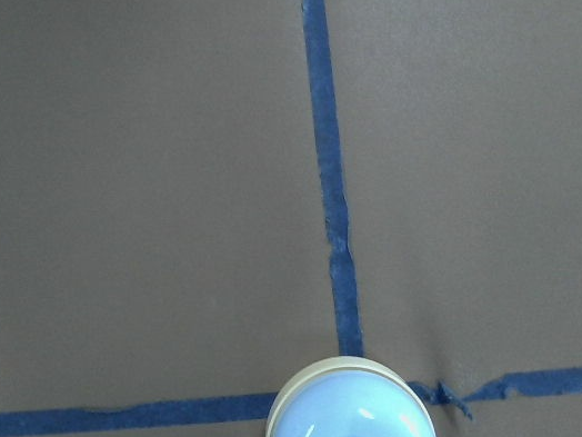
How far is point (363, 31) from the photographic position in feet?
0.720

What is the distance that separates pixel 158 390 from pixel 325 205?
0.335ft

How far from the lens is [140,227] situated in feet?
0.694

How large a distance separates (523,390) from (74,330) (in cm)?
18.3

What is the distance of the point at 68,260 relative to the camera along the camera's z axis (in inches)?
8.27

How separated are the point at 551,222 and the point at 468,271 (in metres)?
0.039

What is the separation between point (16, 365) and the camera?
20.6 cm

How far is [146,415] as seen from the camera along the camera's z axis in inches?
8.07

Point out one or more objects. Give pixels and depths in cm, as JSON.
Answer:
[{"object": "light-blue bell", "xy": [350, 434], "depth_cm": 17.0}]

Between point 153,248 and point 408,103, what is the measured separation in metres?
0.122

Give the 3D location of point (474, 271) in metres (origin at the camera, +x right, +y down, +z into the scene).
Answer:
(0.074, 0.022, 0.211)

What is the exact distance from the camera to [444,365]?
0.208m

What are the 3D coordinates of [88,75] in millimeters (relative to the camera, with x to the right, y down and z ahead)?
(-87, -61, 217)

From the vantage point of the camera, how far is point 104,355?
0.207 meters

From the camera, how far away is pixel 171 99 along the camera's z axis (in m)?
0.216
